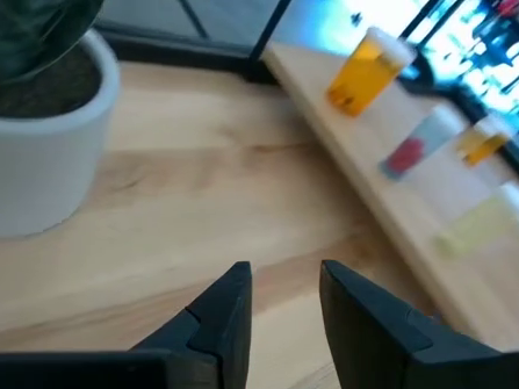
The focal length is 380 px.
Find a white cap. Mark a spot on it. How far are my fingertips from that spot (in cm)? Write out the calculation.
Where the fingertips would meet: at (285, 279), depth ≈ 11.0 cm
White cap: at (401, 52), depth ≈ 28.9 cm
Ahead = object depth - fingertip depth = 28.9 - 11.0 = 17.9 cm
Right of the fingertips ≈ 10.6 cm
Down from the fingertips ≈ -14.3 cm
Distance = sqrt(ahead^2 + right^2 + down^2) = sqrt(17.9^2 + 10.6^2 + (-14.3)^2) = 25.2 cm
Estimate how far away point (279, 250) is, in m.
0.258
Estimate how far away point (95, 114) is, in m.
0.152
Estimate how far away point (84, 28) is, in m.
0.135
